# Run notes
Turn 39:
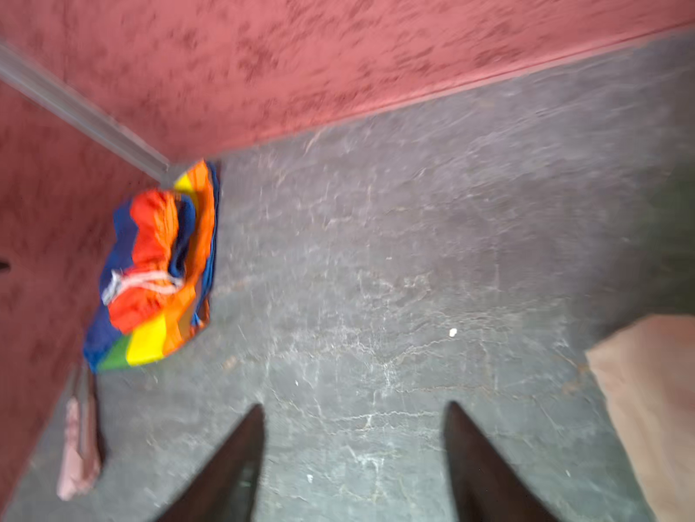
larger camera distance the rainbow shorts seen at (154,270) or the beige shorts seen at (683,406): The rainbow shorts
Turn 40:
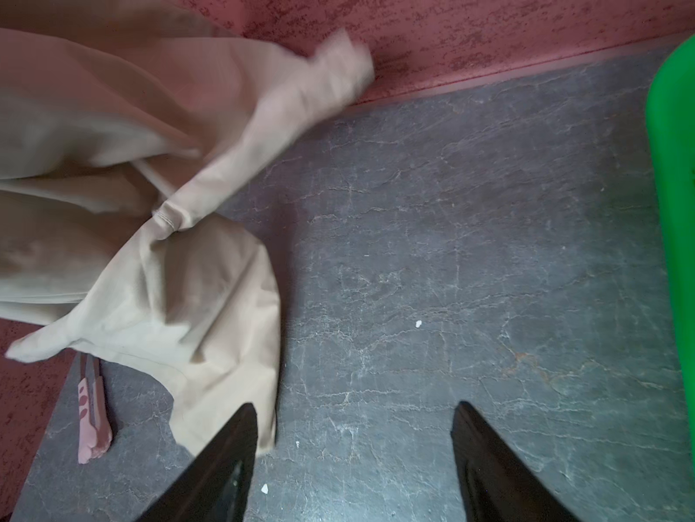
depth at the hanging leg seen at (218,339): 32.8 cm
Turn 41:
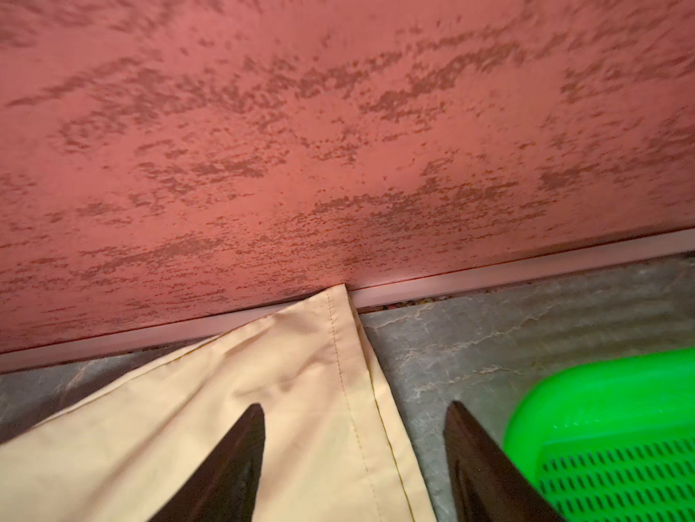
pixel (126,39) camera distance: 10.1 cm
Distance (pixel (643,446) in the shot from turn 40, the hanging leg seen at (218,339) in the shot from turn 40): 37.8 cm
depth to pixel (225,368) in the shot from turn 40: 34.2 cm
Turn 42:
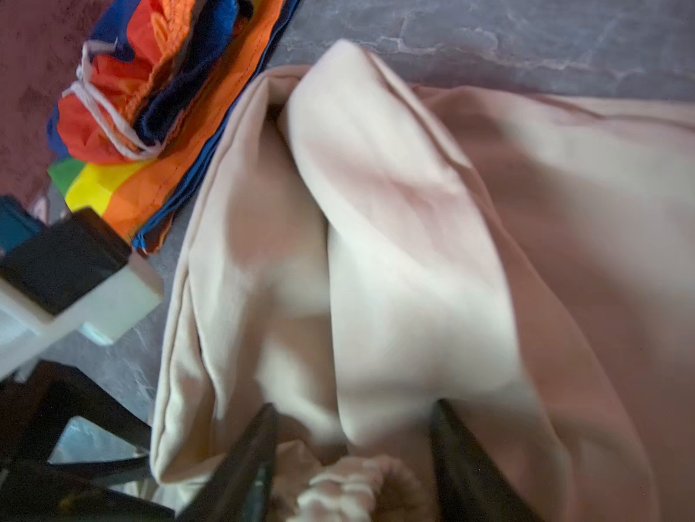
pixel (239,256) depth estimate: 9.0 cm
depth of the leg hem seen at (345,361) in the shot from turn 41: 27.2 cm
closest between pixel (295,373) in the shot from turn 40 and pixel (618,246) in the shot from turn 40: Pixel (618,246) in the shot from turn 40
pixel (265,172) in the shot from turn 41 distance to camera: 16.1 cm
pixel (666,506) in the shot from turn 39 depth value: 13.6 cm
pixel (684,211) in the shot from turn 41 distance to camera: 26.2 cm
